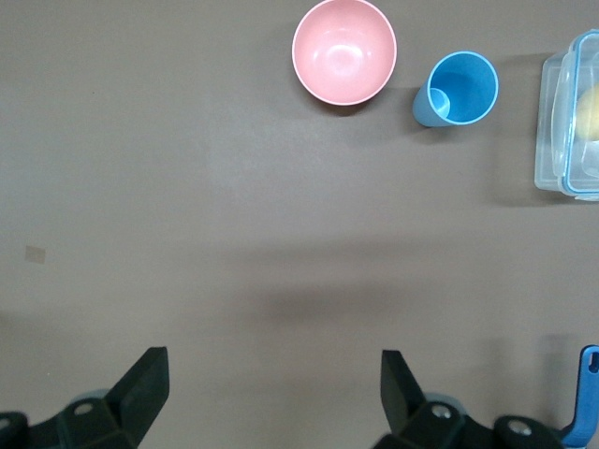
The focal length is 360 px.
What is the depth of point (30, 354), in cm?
57.2
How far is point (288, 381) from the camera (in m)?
0.575
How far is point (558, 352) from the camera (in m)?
0.567
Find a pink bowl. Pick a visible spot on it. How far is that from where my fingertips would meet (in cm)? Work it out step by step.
Where the fingertips would meet: pixel (278, 357), depth ~ 16.4 cm
Pink bowl: pixel (343, 50), depth ~ 50.4 cm
Ahead = object depth - fingertip depth = 50.4 - 16.4 = 34.0 cm
Right of the fingertips ~ 7.0 cm
Down from the fingertips ~ -30.5 cm
Straight-line distance = sqrt(ahead**2 + right**2 + down**2) = sqrt(34.0**2 + 7.0**2 + (-30.5)**2) = 46.2 cm
